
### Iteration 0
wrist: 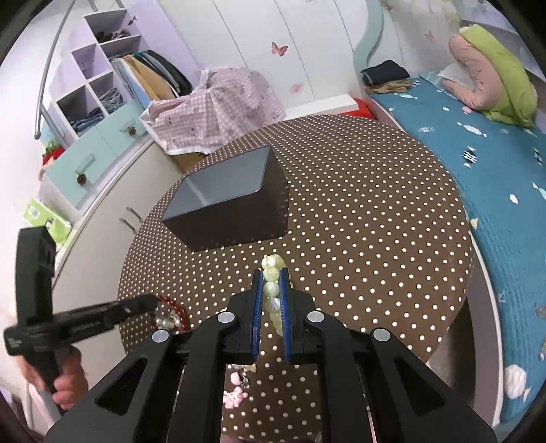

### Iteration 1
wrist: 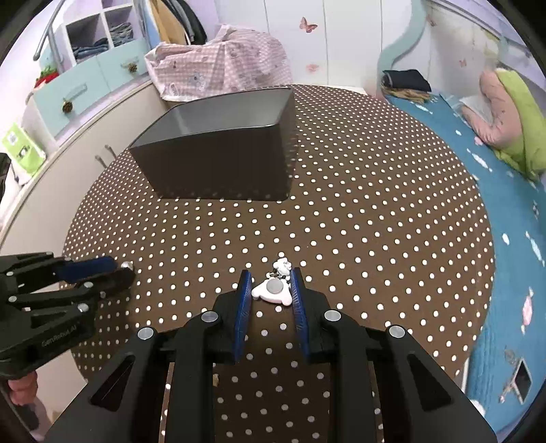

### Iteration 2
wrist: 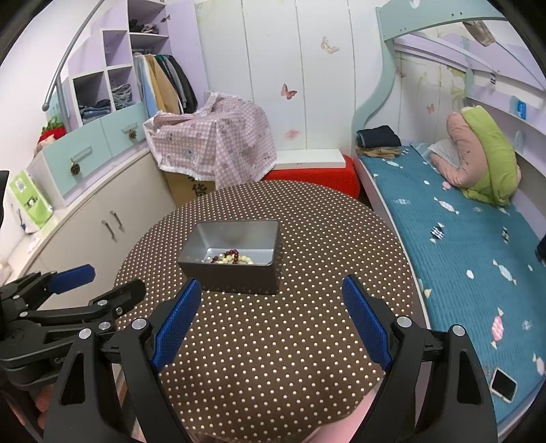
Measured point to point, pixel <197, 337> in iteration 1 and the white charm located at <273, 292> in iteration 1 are 6.3 cm apart.
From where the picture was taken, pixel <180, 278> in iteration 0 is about 25.6 cm away.
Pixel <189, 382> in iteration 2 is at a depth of 19.9 cm.
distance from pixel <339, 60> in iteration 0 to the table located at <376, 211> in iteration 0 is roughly 156.3 cm
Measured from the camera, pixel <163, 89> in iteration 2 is 102.3 cm away.
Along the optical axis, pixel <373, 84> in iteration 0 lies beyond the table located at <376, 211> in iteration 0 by 80.0 cm.
